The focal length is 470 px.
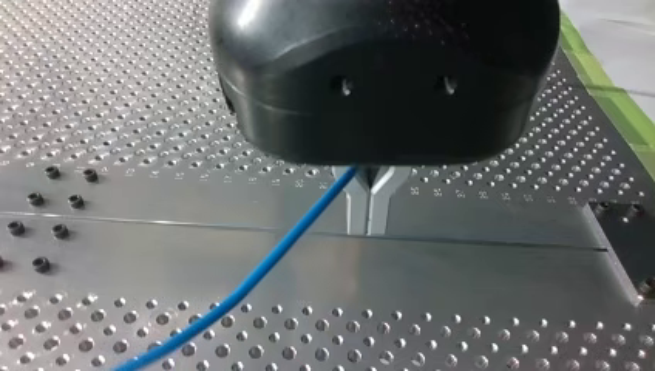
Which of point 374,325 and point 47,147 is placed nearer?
point 374,325

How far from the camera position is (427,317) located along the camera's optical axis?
0.317m

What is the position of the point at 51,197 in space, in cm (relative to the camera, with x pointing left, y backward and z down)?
(21.5, -36.1, -0.2)

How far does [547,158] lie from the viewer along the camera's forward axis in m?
0.456

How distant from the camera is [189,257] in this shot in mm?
332

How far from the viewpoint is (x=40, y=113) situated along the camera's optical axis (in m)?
0.433

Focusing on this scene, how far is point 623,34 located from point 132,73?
69.3 cm

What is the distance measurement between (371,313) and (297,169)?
15.3cm

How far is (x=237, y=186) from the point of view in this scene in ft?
1.274

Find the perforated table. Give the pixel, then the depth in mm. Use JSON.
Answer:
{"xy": [116, 93], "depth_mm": 467}

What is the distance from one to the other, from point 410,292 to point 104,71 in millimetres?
391

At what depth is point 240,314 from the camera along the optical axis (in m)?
0.303

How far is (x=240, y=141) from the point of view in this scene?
16.97 inches

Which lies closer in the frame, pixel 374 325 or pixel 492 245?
pixel 374 325

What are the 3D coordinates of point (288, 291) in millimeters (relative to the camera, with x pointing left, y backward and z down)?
(30, -319, 62)

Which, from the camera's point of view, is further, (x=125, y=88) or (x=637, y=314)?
(x=125, y=88)

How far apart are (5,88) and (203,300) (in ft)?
1.067

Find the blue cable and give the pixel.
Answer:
(264, 268)

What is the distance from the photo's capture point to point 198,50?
1.788 feet
